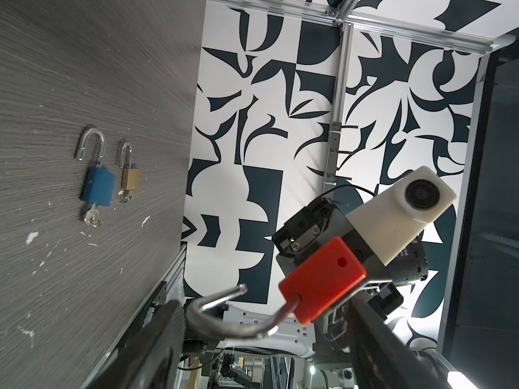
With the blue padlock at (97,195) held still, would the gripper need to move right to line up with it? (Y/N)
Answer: N
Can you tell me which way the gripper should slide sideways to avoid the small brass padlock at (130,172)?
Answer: Right
